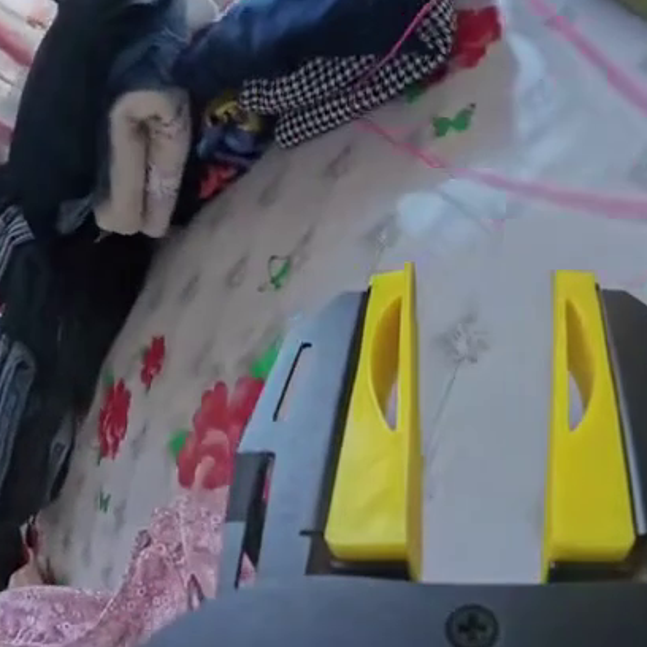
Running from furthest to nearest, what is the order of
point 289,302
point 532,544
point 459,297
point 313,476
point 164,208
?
point 164,208
point 289,302
point 459,297
point 532,544
point 313,476

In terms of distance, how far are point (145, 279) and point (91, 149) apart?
27.4 cm

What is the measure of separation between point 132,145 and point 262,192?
0.180m

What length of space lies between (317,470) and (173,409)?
0.504 meters

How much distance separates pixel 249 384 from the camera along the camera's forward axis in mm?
452

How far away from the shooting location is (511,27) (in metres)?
0.364

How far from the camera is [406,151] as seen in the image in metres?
0.400

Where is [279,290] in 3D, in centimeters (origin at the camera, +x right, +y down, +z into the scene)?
(-4.5, -3.2, 46.2)

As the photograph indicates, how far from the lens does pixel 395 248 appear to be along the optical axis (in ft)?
1.204

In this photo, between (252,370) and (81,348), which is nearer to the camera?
(252,370)

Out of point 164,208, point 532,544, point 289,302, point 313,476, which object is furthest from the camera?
point 164,208

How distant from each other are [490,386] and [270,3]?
0.416 meters

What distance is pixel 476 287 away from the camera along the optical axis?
30.0cm

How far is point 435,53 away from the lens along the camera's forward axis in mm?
386

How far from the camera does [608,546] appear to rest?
0.170 ft

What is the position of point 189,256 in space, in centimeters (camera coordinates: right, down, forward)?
(-19.8, -9.3, 65.0)

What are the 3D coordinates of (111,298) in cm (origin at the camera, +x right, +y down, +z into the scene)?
(-36.4, -3.5, 74.4)

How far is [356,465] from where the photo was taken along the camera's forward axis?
2.94 inches

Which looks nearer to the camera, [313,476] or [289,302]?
[313,476]

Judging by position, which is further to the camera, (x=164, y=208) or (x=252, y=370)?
(x=164, y=208)

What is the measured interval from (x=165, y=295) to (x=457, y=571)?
55.9cm

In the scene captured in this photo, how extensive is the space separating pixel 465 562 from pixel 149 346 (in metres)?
0.536

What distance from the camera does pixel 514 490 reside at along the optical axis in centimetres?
23.9
